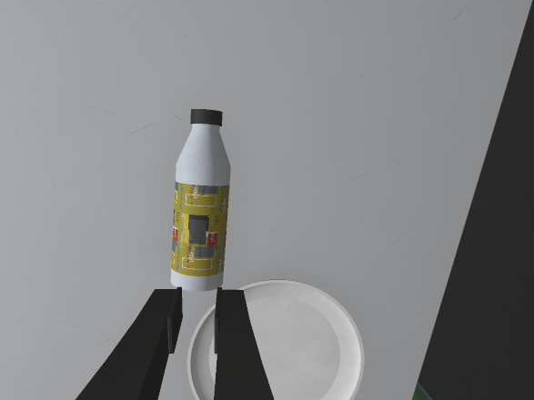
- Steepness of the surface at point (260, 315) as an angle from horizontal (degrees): 0°
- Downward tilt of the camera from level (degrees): 80°
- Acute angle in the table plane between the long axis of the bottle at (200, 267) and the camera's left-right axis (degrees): 85°
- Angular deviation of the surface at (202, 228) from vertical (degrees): 82°
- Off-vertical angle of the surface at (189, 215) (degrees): 70°
